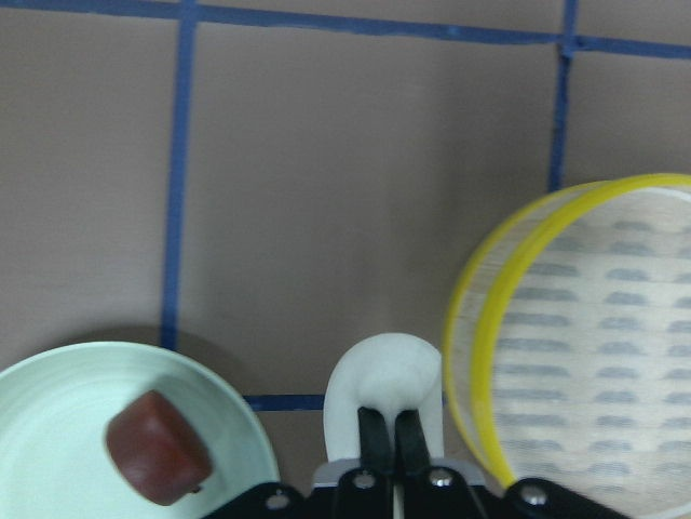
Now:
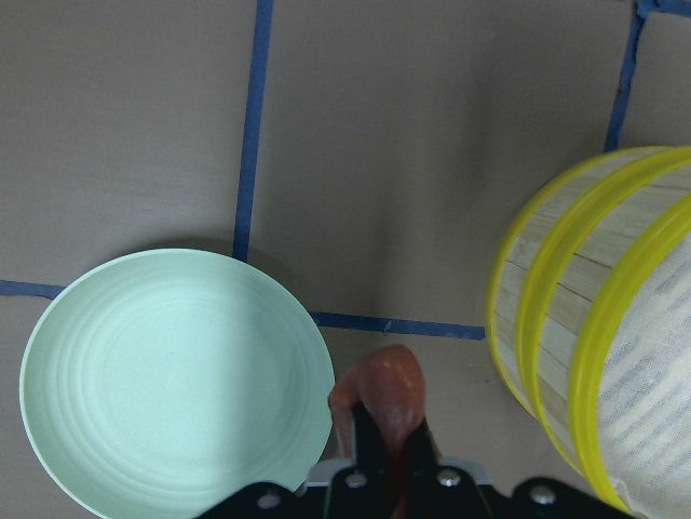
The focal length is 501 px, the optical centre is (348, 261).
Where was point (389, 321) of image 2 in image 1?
hidden
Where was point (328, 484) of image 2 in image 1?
on the gripper
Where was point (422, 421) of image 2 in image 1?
on the gripper
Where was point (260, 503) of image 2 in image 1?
on the gripper
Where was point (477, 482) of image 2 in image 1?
on the gripper
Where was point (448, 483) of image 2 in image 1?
on the gripper
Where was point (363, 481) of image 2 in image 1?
on the gripper
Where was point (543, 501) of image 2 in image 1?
on the gripper
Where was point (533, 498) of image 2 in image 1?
on the gripper
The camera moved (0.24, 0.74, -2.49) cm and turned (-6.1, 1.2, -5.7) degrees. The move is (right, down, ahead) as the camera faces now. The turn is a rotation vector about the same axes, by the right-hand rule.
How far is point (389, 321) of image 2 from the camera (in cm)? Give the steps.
Match in image 1: hidden, so can't triangulate
Estimated depth ≈ 35.5 cm
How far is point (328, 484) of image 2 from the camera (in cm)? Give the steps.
Match in image 1: it moves with the camera, so can't triangulate
Estimated depth ≈ 11.6 cm
